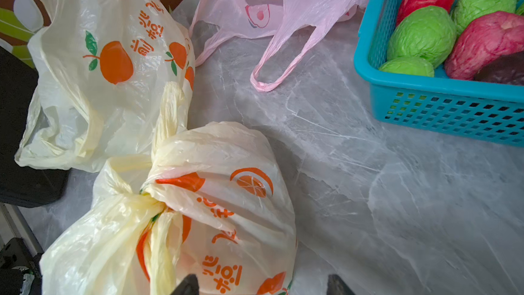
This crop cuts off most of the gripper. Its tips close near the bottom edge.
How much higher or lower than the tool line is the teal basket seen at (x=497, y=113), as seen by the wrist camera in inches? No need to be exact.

Up: 2 in.

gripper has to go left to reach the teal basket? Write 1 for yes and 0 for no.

0

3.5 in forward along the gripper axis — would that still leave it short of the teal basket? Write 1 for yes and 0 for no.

1

